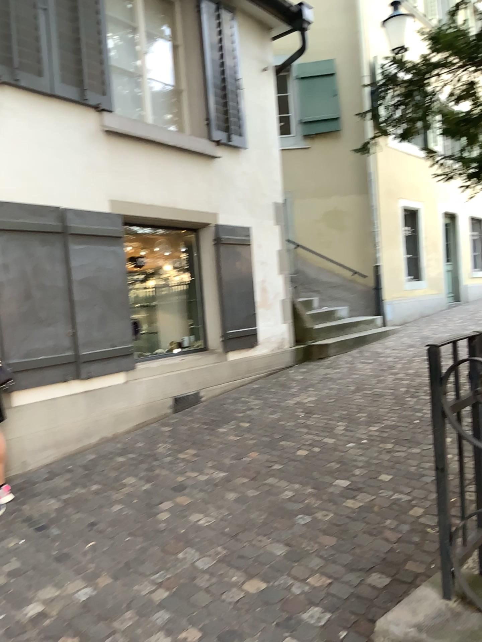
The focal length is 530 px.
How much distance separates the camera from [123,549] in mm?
2834

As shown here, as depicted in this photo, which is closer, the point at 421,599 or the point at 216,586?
the point at 421,599

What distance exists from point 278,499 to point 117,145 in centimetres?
346

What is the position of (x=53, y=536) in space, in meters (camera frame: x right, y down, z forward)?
(-1.08, 1.24, 3.05)

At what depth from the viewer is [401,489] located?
324cm

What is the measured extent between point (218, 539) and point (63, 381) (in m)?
2.16

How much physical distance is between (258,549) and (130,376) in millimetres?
2582

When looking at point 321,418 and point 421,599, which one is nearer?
point 421,599

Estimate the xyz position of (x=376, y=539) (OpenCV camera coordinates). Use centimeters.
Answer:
(68, 111, 270)

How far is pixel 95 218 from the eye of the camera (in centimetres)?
468

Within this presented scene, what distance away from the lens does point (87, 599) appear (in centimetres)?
243

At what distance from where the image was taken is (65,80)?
450 centimetres

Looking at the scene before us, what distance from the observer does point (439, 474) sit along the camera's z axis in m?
1.64

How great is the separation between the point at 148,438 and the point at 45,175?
2.35m

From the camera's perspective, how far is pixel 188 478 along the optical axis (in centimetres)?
369

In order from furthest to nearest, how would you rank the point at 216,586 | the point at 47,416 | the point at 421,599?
the point at 47,416 > the point at 216,586 > the point at 421,599

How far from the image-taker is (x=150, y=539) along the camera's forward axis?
9.56ft

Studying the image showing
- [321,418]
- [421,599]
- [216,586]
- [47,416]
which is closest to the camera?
[421,599]

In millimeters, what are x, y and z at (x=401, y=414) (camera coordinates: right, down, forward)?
(1371, 814, 4594)

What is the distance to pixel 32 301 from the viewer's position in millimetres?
4195

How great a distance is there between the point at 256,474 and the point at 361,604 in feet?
4.92

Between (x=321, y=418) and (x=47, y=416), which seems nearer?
(x=47, y=416)

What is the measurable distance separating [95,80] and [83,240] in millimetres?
1454
